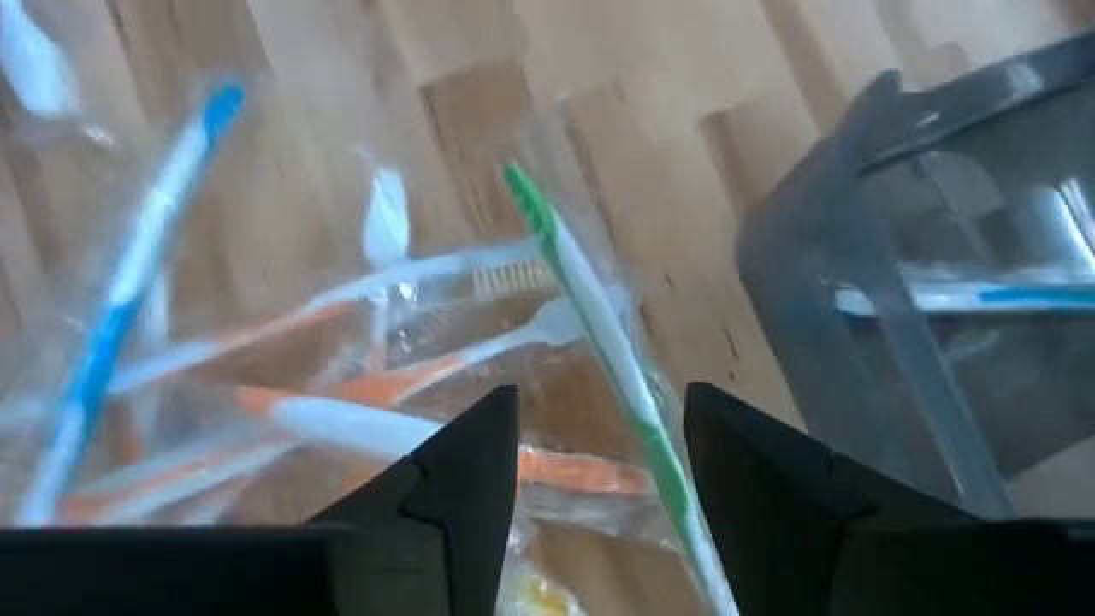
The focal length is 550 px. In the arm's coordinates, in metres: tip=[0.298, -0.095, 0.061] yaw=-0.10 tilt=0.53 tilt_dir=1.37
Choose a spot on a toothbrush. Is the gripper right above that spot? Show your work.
Toothbrush: at (168, 194)
Going straight down, the gripper lands at: (576, 401)
Error right in the picture ≈ -0.122 m
Error up in the picture ≈ 0.059 m
Picture right, in the arm's axes = (cos(yaw), sin(yaw)) = (cos(-0.10), sin(-0.10)) = (0.995, -0.100)
Picture up, in the arm's axes = (-sin(yaw), cos(yaw)) = (0.100, 0.995)
Move = error right × picture right + error up × picture up = -0.122 × (0.995, -0.100) + 0.059 × (0.100, 0.995) = (-0.115, 0.071) m
Goal = tip + move = (0.298, -0.095) + (-0.115, 0.071) = (0.183, -0.024) m
Length of the move = √((-0.115)² + 0.071²) = 0.135 m
Lined up (within 0.02 m)? 0.135 ≥ 0.02, so no
